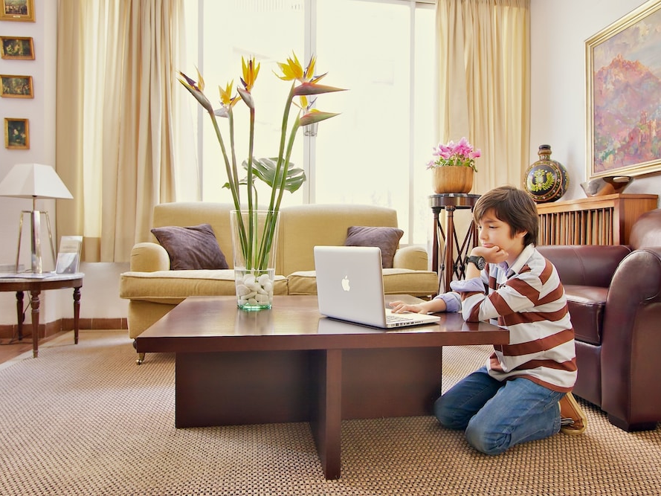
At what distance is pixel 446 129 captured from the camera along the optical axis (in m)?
3.87

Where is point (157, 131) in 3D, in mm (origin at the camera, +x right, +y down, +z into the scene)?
(-1265, -847, 3435)

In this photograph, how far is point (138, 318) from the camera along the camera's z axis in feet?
8.29

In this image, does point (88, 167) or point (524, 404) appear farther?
point (88, 167)

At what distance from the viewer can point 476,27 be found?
3.93 meters

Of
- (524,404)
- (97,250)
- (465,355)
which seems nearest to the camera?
(524,404)

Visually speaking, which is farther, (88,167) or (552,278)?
(88,167)

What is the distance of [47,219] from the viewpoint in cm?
304

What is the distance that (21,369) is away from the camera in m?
2.32

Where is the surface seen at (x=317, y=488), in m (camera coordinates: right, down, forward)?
(-0.03, 0.59, 1.17)

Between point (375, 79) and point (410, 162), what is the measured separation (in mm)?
749

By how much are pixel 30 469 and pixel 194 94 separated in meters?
1.12

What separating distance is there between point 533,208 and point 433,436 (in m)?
0.78

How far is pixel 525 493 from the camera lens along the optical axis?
117 cm

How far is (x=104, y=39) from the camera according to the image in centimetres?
345

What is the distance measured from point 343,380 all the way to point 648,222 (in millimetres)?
1776

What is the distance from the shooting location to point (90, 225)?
344 cm

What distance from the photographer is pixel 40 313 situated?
10.4ft

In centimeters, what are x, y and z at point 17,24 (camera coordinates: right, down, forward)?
(-207, -148, 309)

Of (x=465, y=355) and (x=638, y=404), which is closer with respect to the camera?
(x=638, y=404)

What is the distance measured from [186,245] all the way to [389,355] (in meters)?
1.71

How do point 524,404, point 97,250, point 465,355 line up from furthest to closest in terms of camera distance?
1. point 97,250
2. point 465,355
3. point 524,404

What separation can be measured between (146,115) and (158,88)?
227mm
